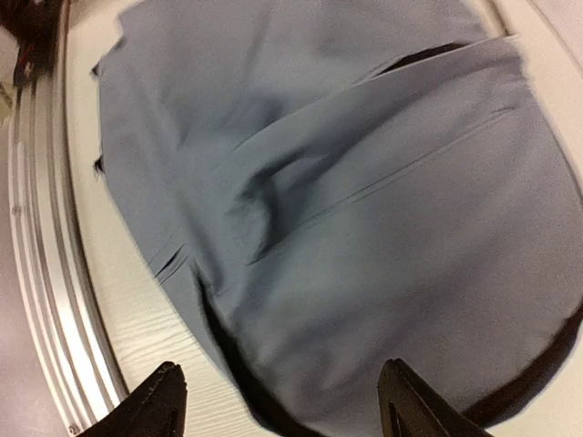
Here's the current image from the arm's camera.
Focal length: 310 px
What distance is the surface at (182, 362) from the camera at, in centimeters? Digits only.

24.5

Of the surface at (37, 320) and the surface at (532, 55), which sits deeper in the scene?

surface at (532, 55)

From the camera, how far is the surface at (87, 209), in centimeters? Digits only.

27.3

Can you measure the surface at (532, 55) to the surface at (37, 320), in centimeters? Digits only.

67.5

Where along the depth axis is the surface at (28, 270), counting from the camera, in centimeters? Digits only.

25.2

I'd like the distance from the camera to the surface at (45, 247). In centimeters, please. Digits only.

25.8

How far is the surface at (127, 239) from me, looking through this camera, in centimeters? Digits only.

26.7

